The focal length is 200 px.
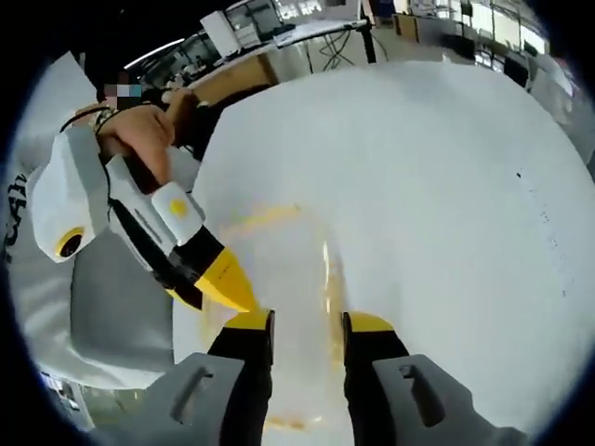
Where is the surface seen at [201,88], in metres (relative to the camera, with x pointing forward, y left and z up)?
(1.471, 1.084, 1.438)

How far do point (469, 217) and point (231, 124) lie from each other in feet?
1.768

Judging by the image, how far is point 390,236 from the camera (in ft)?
0.667

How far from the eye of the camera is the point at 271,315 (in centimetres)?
9.5

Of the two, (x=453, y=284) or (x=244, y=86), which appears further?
(x=244, y=86)

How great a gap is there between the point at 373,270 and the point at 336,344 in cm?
8.5

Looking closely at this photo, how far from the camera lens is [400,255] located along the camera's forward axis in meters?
0.192

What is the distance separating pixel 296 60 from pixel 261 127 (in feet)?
6.260

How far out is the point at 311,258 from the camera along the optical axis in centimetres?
21.8

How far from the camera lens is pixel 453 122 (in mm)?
248

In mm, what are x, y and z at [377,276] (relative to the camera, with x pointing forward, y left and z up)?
(189, -75, -52)

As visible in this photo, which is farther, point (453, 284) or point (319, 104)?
point (319, 104)

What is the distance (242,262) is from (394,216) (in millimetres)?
196

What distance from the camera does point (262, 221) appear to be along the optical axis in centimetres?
26.1

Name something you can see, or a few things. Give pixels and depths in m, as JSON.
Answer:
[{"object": "container", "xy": [297, 279], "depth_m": 0.213}]

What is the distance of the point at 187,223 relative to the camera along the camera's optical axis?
0.085m

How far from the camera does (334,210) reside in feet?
0.779

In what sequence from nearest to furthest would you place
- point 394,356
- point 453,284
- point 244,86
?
point 394,356 < point 453,284 < point 244,86
